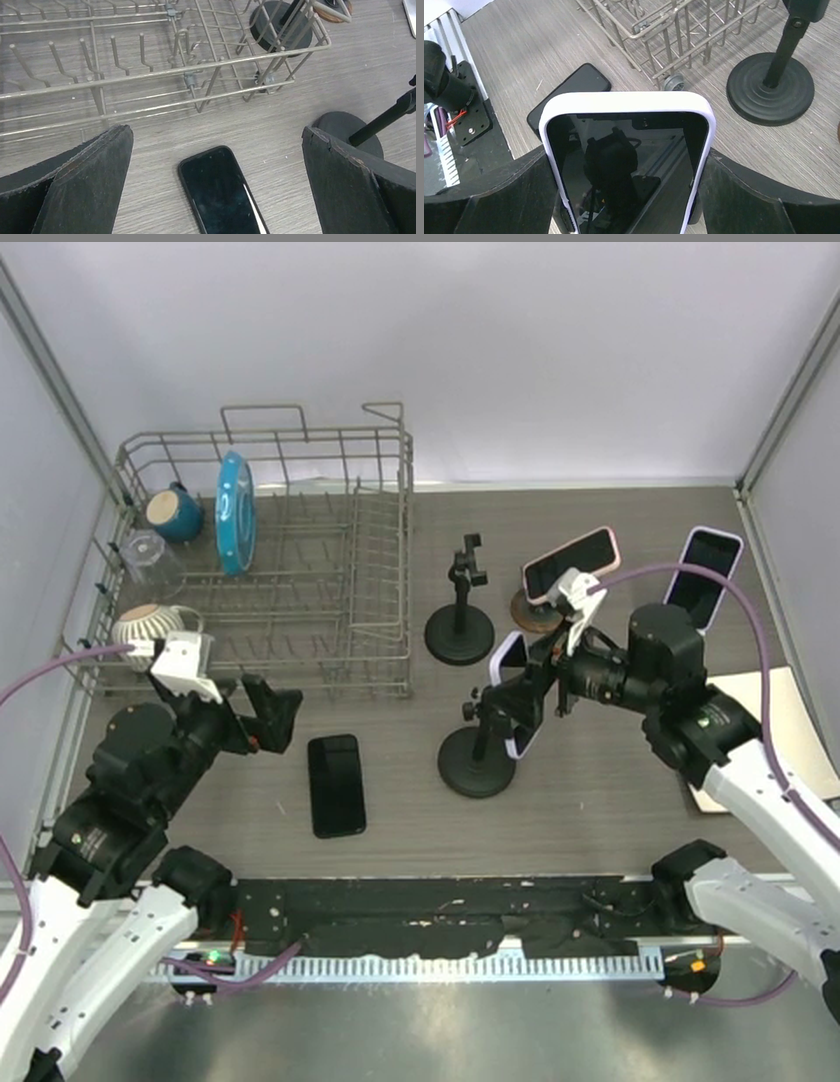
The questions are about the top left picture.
> What distance lies between the black phone near 225,210 and the tips of the gripper (inches)? No need to be exact.
9 in
